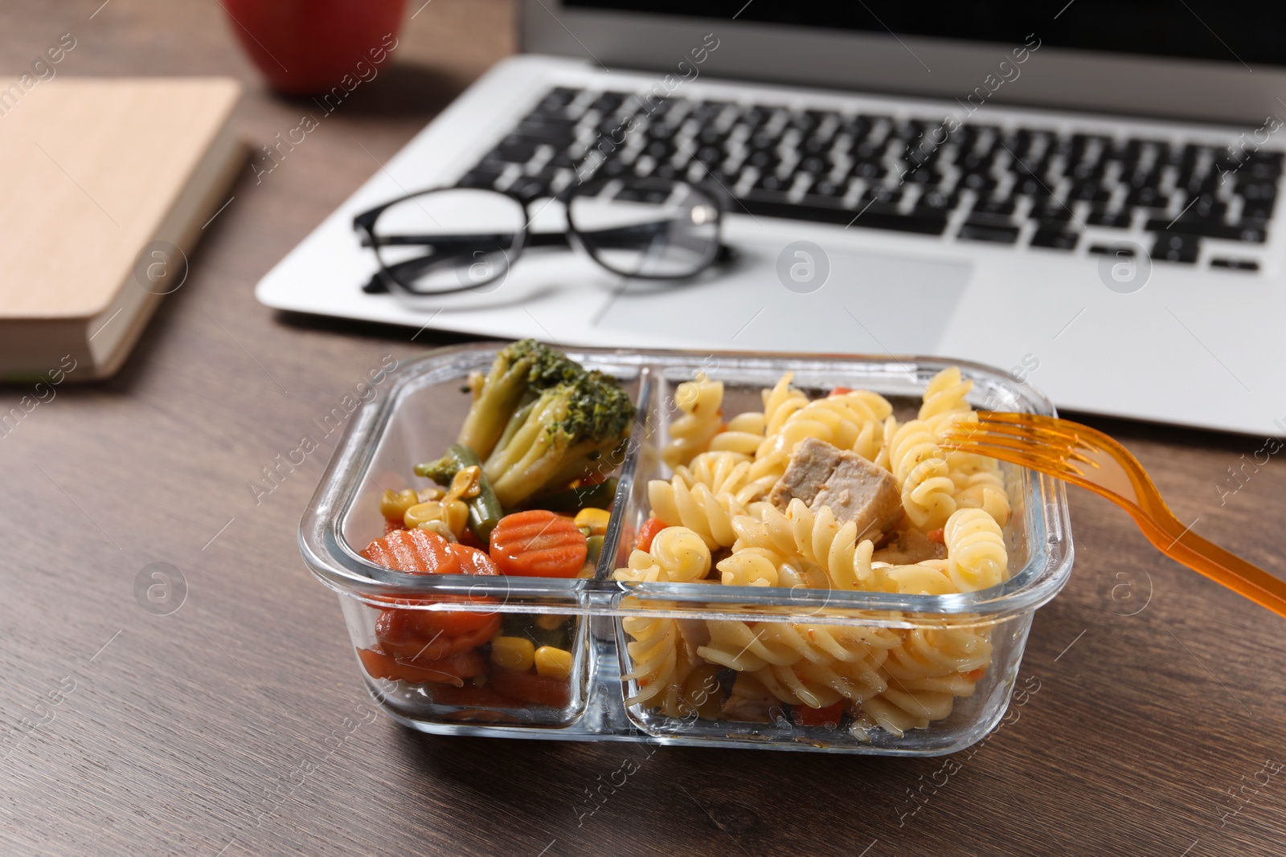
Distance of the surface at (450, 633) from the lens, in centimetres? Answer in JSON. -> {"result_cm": 37.3}
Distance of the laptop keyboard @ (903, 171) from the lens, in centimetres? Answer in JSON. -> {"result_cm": 59.1}
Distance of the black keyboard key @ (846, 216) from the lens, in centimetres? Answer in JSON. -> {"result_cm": 56.4}
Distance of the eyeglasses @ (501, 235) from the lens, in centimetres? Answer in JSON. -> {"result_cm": 55.6}
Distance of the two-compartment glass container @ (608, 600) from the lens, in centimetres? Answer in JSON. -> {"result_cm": 36.7}
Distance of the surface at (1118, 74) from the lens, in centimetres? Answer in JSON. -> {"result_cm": 60.8}
